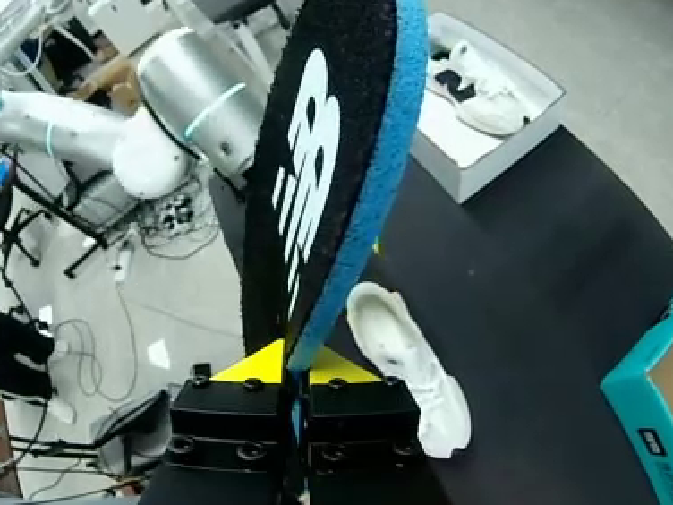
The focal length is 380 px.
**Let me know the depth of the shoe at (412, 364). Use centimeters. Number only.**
47.8

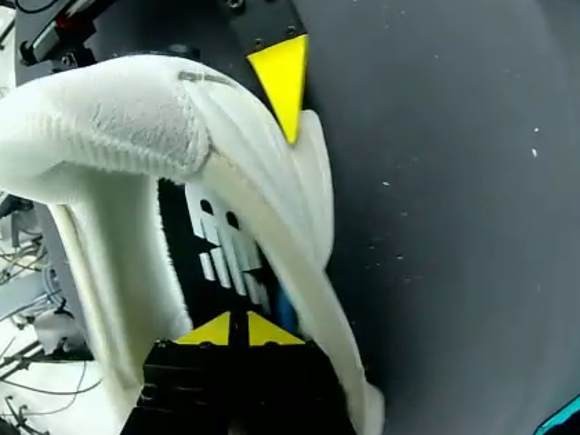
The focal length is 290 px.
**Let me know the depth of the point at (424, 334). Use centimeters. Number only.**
14.9

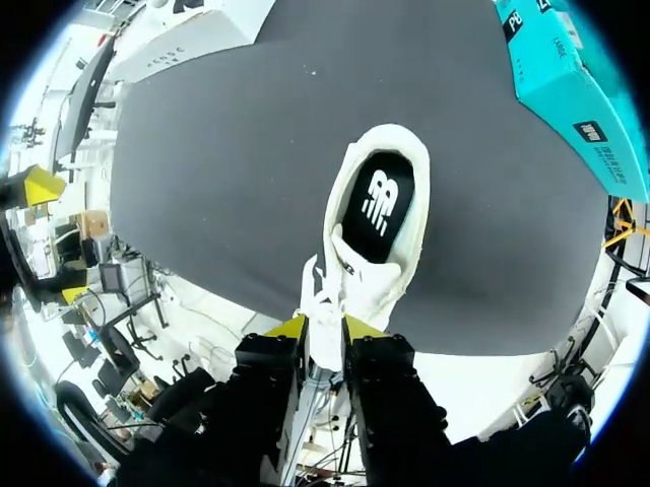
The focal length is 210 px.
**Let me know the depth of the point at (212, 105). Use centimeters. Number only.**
24.4

